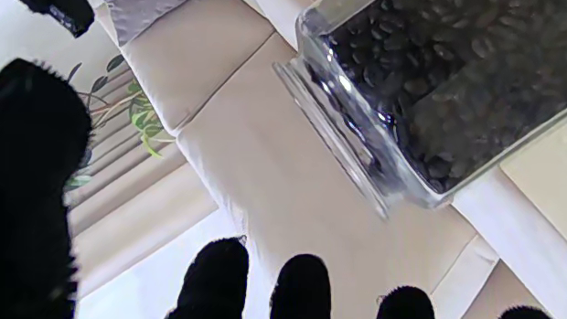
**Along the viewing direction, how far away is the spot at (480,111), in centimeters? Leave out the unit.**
19.7

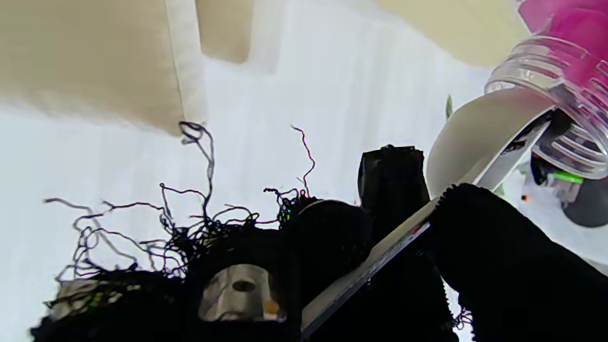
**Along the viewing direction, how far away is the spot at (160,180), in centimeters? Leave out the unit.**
47.4

